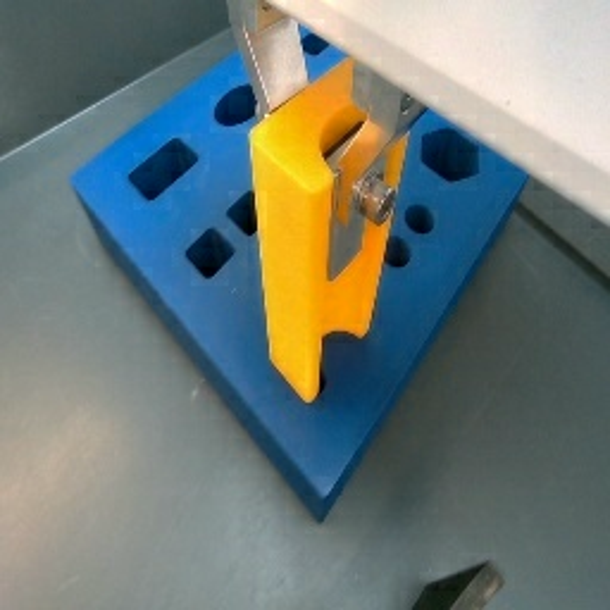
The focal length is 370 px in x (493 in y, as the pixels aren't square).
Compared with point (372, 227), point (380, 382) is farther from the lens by 3.3 cm.
